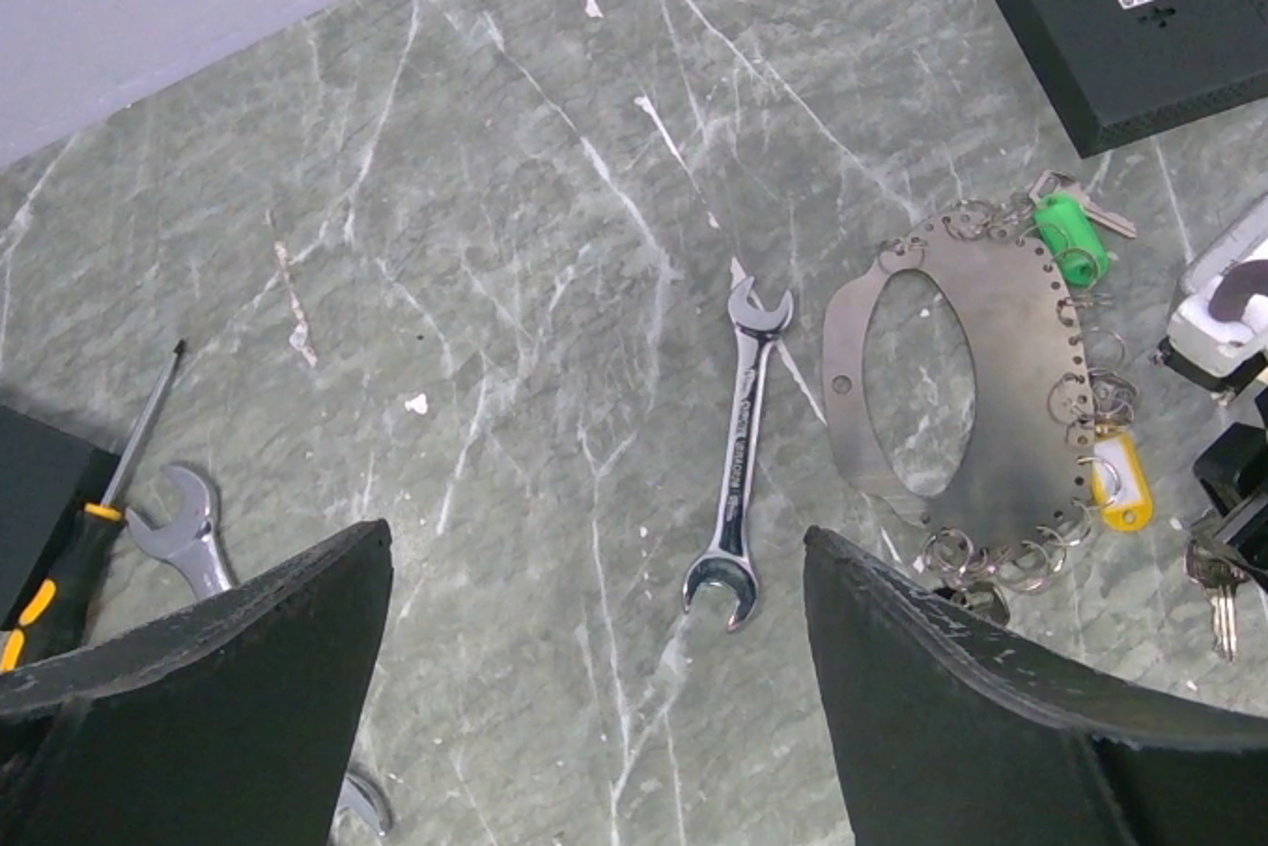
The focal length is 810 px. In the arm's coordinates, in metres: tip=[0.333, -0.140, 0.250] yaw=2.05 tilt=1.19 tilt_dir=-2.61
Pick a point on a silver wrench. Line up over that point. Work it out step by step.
Silver wrench: at (725, 570)
Spot straight below the gripper: (681, 633)
Error right in the picture ≈ 0.021 m
Error up in the picture ≈ 0.027 m
Picture right, in the arm's axes = (cos(yaw), sin(yaw)) = (cos(2.05), sin(2.05)) = (-0.461, 0.887)
Picture up, in the arm's axes = (-sin(yaw), cos(yaw)) = (-0.887, -0.461)
Move = error right * picture right + error up * picture up = 0.021 * (-0.461, 0.887) + 0.027 * (-0.887, -0.461) = (-0.034, 0.006) m
Target = tip + move = (0.333, -0.140) + (-0.034, 0.006) = (0.299, -0.134) m
Length of the move = sqrt((-0.034)^2 + 0.006^2) = 0.035 m
Lined up before the move (within 0.02 m)? 0.035 >= 0.02, so no
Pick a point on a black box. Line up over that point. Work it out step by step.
Black box: at (1143, 68)
Spot straight below the gripper: (681, 633)
Error right in the picture ≈ 0.229 m
Error up in the picture ≈ 0.260 m
Picture right, in the arm's axes = (cos(yaw), sin(yaw)) = (cos(2.05), sin(2.05)) = (-0.461, 0.887)
Picture up, in the arm's axes = (-sin(yaw), cos(yaw)) = (-0.887, -0.461)
Move = error right * picture right + error up * picture up = 0.229 * (-0.461, 0.887) + 0.260 * (-0.887, -0.461) = (-0.336, 0.083) m
Target = tip + move = (0.333, -0.140) + (-0.336, 0.083) = (-0.003, -0.057) m
Length of the move = sqrt((-0.336)^2 + 0.083^2) = 0.346 m
Lined up before the move (within 0.02 m)? 0.346 >= 0.02, so no
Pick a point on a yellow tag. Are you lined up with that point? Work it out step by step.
Yellow tag: at (1127, 507)
Spot straight below the gripper: (681, 633)
Error right in the picture ≈ 0.200 m
Error up in the picture ≈ 0.053 m
Picture right, in the arm's axes = (cos(yaw), sin(yaw)) = (cos(2.05), sin(2.05)) = (-0.461, 0.887)
Picture up, in the arm's axes = (-sin(yaw), cos(yaw)) = (-0.887, -0.461)
Move = error right * picture right + error up * picture up = 0.200 * (-0.461, 0.887) + 0.053 * (-0.887, -0.461) = (-0.139, 0.153) m
Target = tip + move = (0.333, -0.140) + (-0.139, 0.153) = (0.194, 0.013) m
Length of the move = sqrt((-0.139)^2 + 0.153^2) = 0.207 m
Lined up (within 0.02 m)? 0.207 >= 0.02, so no
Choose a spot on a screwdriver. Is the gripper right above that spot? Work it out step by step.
Screwdriver: at (49, 635)
Spot straight below the gripper: (681, 633)
Error right in the picture ≈ -0.310 m
Error up in the picture ≈ -0.003 m
Picture right, in the arm's axes = (cos(yaw), sin(yaw)) = (cos(2.05), sin(2.05)) = (-0.461, 0.887)
Picture up, in the arm's axes = (-sin(yaw), cos(yaw)) = (-0.887, -0.461)
Move = error right * picture right + error up * picture up = -0.310 * (-0.461, 0.887) + (-0.003) * (-0.887, -0.461) = (0.146, -0.274) m
Target = tip + move = (0.333, -0.140) + (0.146, -0.274) = (0.479, -0.414) m
Length of the move = sqrt(0.146^2 + (-0.274)^2) = 0.310 m
Lined up (within 0.02 m)? 0.310 >= 0.02, so no
